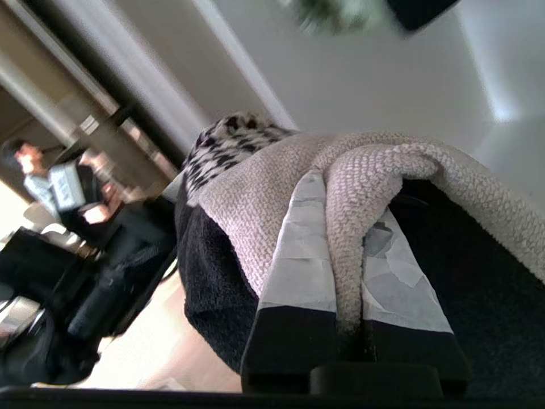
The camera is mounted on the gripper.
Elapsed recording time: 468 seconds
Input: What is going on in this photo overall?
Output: A gripper with two taped fingers is up close to a pile of soft fabrics. The background is tilted and blurry, with a dark-haired person at the left near some black equipment.
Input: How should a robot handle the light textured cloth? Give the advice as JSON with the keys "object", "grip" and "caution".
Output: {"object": "light textured cloth", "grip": "pinch a raised fold and lift slowly", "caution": "avoid dragging the other fabrics along with it"}
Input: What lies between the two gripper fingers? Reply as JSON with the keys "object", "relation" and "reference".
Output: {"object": "fold of light beige fabric", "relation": "between", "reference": "two gripper fingers"}
Input: Depth estimate for the point at column 297, row 113, please.
Output: The point at column 297, row 113 sits about 57.4 centimetres away.
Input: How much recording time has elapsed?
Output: 468 seconds
